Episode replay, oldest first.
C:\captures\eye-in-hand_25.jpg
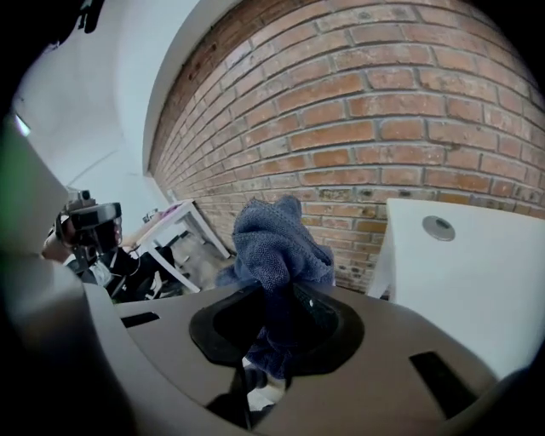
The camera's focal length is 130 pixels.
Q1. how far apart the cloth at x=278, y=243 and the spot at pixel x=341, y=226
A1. 0.411 m

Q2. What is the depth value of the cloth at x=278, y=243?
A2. 0.099 m

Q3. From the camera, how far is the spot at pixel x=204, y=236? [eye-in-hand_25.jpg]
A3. 1.698 m

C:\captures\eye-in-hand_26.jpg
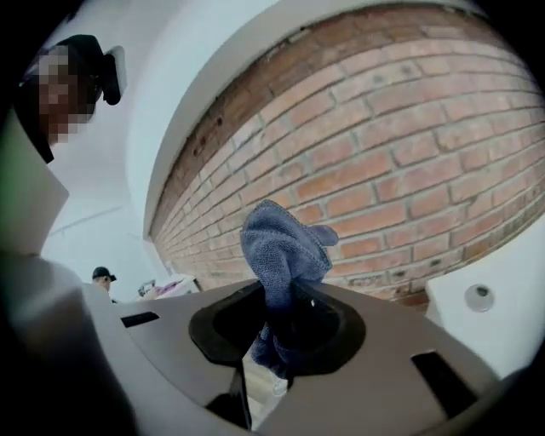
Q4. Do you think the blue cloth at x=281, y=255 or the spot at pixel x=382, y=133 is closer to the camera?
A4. the blue cloth at x=281, y=255

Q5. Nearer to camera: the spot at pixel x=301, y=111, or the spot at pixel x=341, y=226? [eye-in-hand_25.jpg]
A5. the spot at pixel x=301, y=111

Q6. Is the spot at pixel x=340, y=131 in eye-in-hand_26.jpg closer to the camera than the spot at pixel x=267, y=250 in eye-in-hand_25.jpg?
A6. no

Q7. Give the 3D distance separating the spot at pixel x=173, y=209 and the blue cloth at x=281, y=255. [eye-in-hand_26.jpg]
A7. 0.973 m

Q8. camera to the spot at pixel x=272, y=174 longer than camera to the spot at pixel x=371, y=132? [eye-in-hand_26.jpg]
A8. yes

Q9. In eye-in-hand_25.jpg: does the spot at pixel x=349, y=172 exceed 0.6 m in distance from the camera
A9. no

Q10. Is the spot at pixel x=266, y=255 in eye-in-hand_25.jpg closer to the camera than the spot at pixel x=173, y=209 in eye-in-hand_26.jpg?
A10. yes

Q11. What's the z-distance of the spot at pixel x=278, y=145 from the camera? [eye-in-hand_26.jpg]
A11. 0.308 m

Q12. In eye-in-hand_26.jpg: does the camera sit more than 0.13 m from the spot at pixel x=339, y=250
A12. yes

